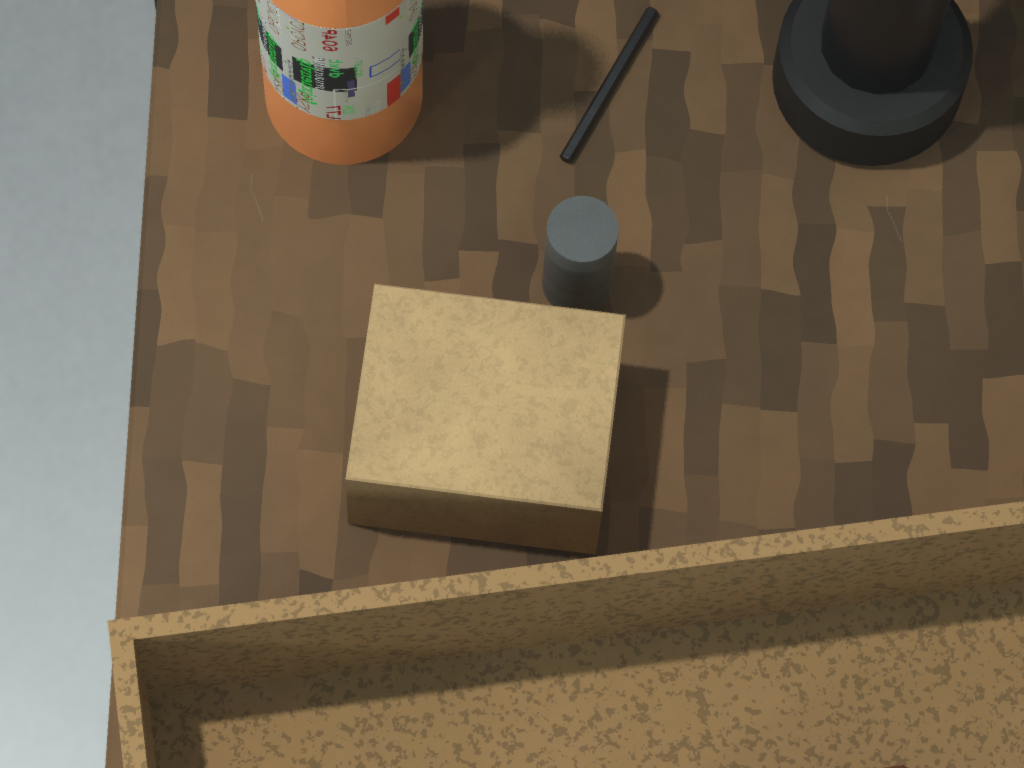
**Tell me the distance from the viewpoint to the cylinder near column 579, row 253.
[1] 1.3 m
[2] 0.7 m**
1

**Is it the surface at column 21, row 637 or the box near column 484, row 419 that's closer to the camera?
[1] the surface at column 21, row 637
[2] the box near column 484, row 419**
2

**Distance from the surface at column 610, row 715 to the box near column 484, row 419?
[1] 0.1 m
[2] 0.2 m**
1

**distance from camera to the surface at column 610, row 715?
[1] 0.9 m
[2] 1.3 m**
2

**In this picture, how far from the camera is the surface at column 798, row 659?
[1] 0.7 m
[2] 1.3 m**
2

**How far does the surface at column 236, row 290 lie from the point of view of this shot?
[1] 1.3 m
[2] 0.8 m**
1

**Now find how far the surface at column 21, row 637 is from the surface at column 543, row 391.
[1] 0.7 m
[2] 1.0 m**
2

